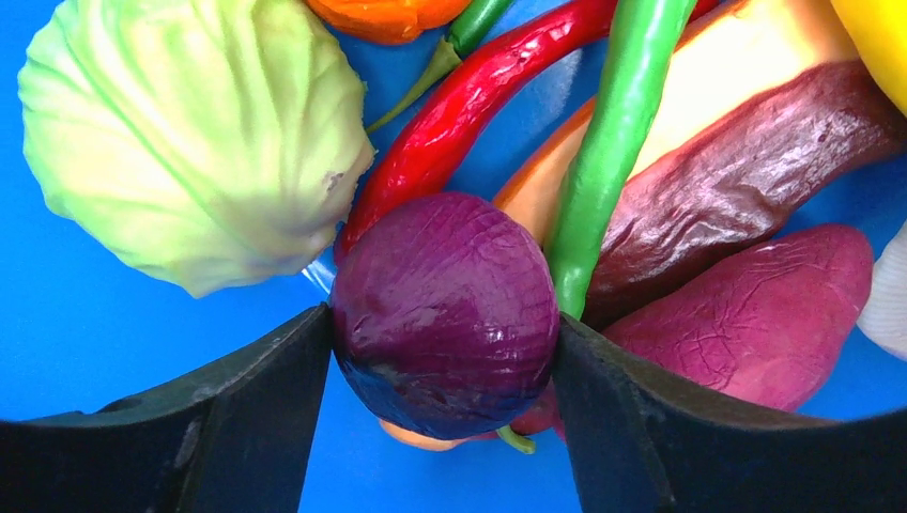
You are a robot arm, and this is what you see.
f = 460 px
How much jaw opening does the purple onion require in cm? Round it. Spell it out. Six centimetres.
